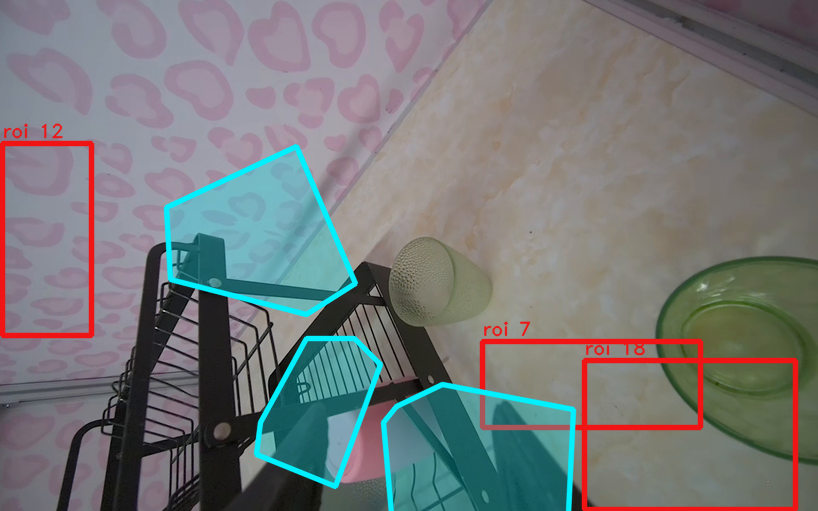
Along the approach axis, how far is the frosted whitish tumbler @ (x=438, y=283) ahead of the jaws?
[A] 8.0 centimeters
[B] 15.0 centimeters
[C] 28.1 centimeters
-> B
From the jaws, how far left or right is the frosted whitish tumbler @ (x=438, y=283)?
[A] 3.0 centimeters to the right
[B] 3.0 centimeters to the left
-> A
